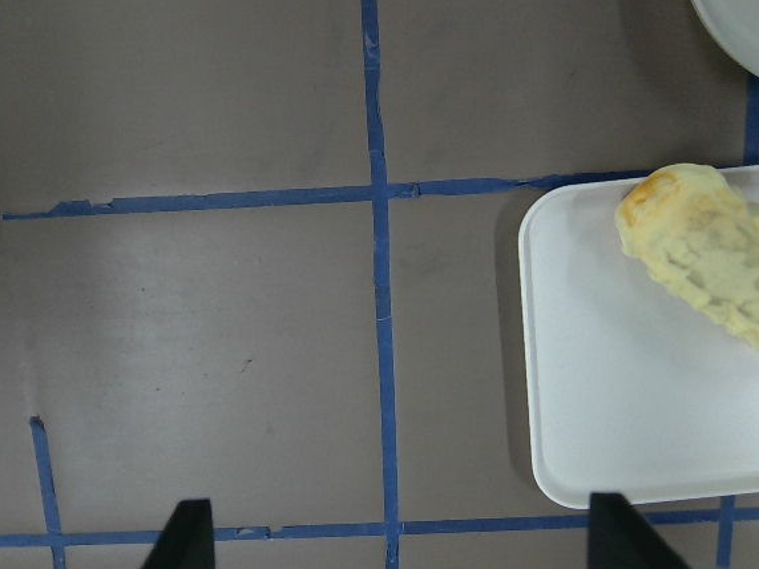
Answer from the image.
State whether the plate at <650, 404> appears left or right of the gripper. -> Right
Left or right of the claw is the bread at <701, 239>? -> Right
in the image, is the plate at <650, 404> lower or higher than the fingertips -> Higher
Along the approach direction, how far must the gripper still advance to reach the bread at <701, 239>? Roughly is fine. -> 8 inches
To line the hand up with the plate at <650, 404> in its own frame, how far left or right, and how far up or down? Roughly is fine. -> Right 8 inches, down 2 inches
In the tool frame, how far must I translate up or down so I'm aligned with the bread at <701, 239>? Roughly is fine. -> Up 3 inches
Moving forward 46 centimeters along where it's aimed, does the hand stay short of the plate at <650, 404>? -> No
